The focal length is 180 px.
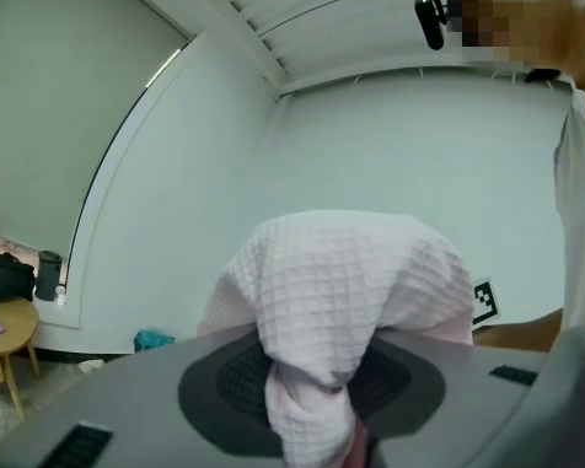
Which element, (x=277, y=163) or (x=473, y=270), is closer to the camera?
(x=473, y=270)

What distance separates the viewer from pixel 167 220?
1117mm

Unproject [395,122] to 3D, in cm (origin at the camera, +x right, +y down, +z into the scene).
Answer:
(67.8, -74.8, 100.9)

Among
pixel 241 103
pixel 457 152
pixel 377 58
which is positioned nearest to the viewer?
pixel 457 152

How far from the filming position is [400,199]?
907mm

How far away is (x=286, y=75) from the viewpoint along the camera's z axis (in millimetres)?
1544

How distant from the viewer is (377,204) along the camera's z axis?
96.7cm

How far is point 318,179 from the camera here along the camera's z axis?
1219 millimetres

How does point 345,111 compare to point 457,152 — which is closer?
point 457,152

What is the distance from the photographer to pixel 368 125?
1.112 meters

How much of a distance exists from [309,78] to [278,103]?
42.8 centimetres

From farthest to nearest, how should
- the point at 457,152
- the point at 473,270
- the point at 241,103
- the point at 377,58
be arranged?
the point at 241,103 > the point at 377,58 > the point at 457,152 > the point at 473,270

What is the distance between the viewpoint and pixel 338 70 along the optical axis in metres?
1.193

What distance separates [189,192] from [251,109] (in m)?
0.925

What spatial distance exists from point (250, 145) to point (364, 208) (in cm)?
115.1

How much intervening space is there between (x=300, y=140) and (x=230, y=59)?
0.946 meters

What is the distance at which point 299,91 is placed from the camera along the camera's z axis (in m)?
1.621

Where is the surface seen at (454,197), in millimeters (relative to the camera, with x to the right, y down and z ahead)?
(830, -184, 748)

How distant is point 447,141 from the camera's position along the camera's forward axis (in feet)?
2.629

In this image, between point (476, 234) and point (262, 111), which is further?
point (262, 111)

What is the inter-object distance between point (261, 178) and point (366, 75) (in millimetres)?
1321

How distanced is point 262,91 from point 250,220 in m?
1.256

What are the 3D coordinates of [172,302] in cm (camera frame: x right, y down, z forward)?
(-87.5, 50.5, 120.3)
